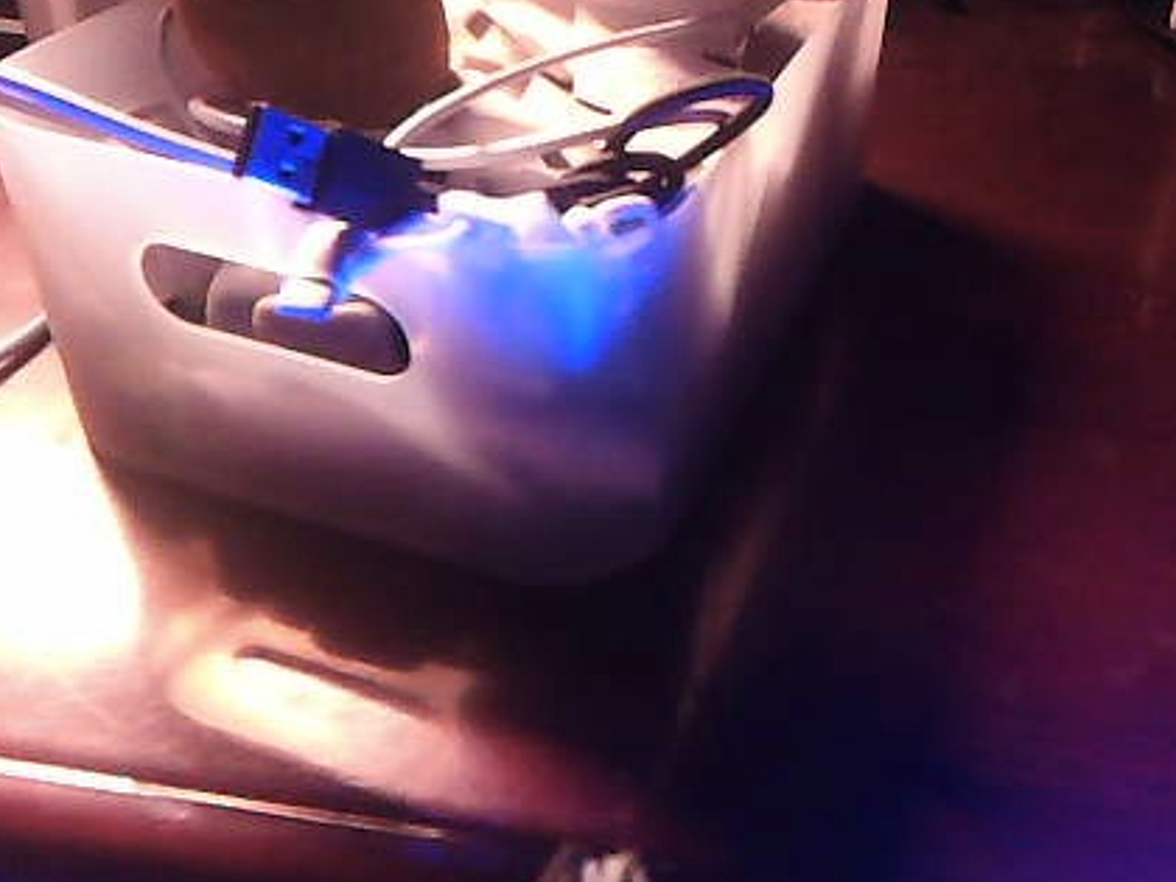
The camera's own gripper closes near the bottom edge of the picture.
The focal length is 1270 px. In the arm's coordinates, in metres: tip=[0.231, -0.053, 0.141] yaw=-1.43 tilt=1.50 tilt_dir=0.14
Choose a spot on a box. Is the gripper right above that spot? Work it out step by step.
Box: pixel (536, 446)
Where the gripper would land: below the picture
Gap right in the picture ~ -0.027 m
Gap up in the picture ~ 0.141 m
Picture right, in the arm's axes = (cos(yaw), sin(yaw)) = (cos(-1.43), sin(-1.43)) = (0.140, -0.990)
Picture up, in the arm's axes = (-sin(yaw), cos(yaw)) = (0.990, 0.140)
Move = gap right * picture right + gap up * picture up = -0.027 * (0.140, -0.990) + 0.141 * (0.990, 0.140) = (0.136, 0.046) m
New position = tip + move = (0.231, -0.053) + (0.136, 0.046) = (0.367, -0.007) m
Length of the move = sqrt(0.136**2 + 0.046**2) = 0.144 m
Lined up (within 0.02 m)? 0.144 >= 0.02, so no
